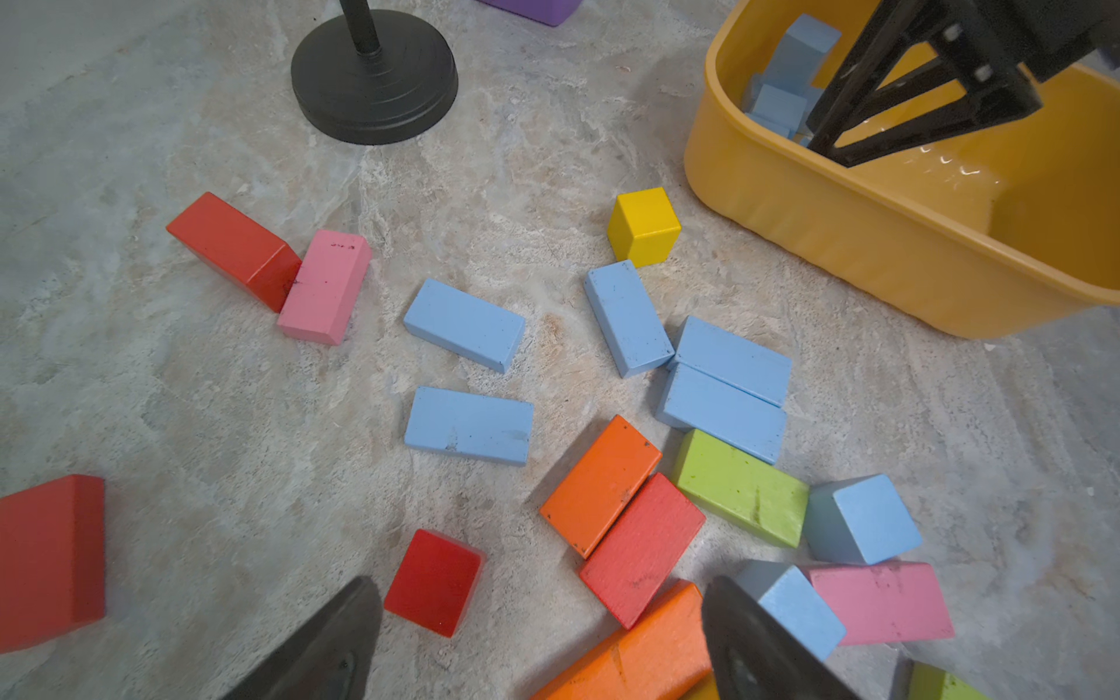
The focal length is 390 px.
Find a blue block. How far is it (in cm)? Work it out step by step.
Position in the image: (449, 317)
Opposite edges: (413, 302), (517, 347)
Size in the image = √((517 − 413)² + (347 − 302)²) = 113 px
Actual size ≈ 6.0 cm
Depth = focal length × actual size ÷ size in the image = 390 × 6.0 ÷ 113 = 20.7 cm
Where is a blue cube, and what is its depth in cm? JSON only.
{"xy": [861, 528], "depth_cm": 16.5}
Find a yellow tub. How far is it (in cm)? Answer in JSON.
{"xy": [962, 241], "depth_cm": 17.6}
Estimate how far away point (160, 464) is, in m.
0.187
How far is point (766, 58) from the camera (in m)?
0.272
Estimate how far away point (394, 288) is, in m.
0.224
